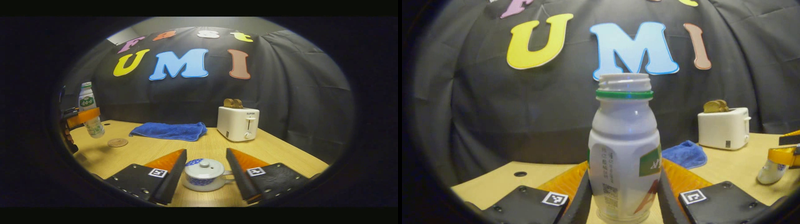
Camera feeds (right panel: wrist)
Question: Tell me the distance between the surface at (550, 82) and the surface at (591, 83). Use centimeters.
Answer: 17.7 centimeters.

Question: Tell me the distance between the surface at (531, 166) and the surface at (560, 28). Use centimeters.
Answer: 73.4 centimeters.

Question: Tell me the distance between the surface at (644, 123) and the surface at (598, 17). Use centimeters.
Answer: 69.3 centimeters.

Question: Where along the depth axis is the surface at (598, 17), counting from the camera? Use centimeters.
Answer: 53.3 centimeters.

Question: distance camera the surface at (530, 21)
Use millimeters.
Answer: 554 millimeters.

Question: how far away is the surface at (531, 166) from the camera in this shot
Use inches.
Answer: 21.3 inches.

